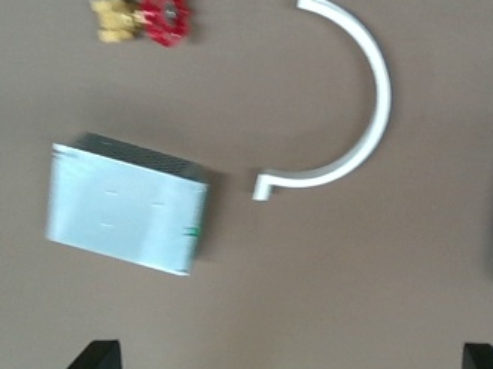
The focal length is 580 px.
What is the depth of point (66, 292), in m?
0.589
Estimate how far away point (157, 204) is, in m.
0.504
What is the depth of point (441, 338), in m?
0.586
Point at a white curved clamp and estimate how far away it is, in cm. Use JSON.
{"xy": [291, 179], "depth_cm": 50.8}
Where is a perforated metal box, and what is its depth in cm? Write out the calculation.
Position in the image: (125, 201)
Opposite edges: (52, 181), (199, 222)
Size in pixels = √((199 − 52)² + (222 − 181)²) = 153 px
Actual size ≈ 13.4 cm
Distance from the camera = focal length × actual size ÷ size in pixels = 580 × 13.4 ÷ 153 = 50.8 cm
